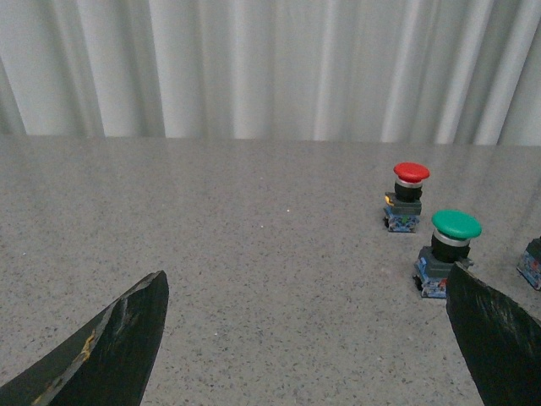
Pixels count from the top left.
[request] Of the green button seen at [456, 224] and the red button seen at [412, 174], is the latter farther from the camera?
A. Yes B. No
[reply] A. Yes
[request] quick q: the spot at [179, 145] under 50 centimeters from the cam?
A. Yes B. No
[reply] B. No
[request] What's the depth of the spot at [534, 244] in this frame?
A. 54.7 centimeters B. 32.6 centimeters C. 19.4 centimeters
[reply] B. 32.6 centimeters
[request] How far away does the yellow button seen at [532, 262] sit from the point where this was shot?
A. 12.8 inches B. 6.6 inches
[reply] A. 12.8 inches
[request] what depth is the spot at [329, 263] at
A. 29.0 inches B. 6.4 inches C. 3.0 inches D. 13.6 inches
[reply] D. 13.6 inches
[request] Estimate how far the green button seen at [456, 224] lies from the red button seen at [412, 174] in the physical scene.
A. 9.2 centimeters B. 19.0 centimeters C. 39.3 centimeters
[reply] A. 9.2 centimeters
